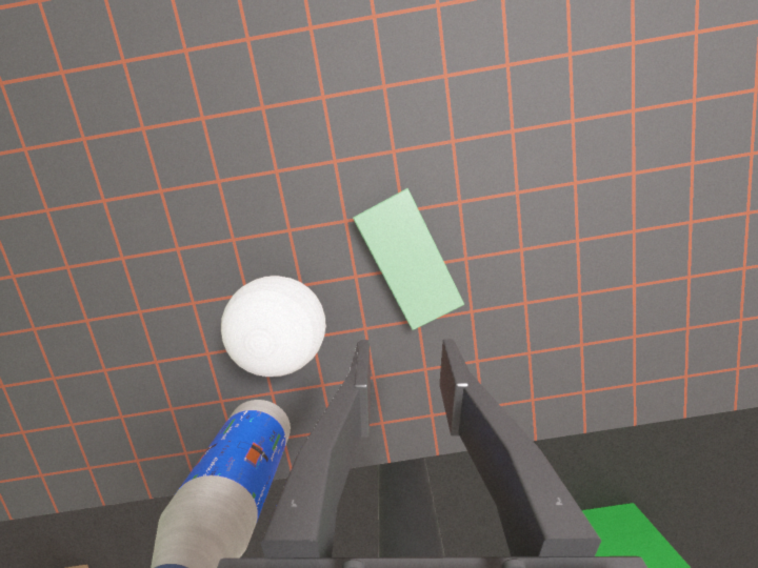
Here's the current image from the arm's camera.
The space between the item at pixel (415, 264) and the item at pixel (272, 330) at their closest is 0.049 m.
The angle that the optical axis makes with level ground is 78°.
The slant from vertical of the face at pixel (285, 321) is 55°.
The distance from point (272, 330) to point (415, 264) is 0.107 m.
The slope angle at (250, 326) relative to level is 21°.
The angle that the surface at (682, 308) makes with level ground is 0°.
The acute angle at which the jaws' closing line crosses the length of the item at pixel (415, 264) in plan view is 63°.
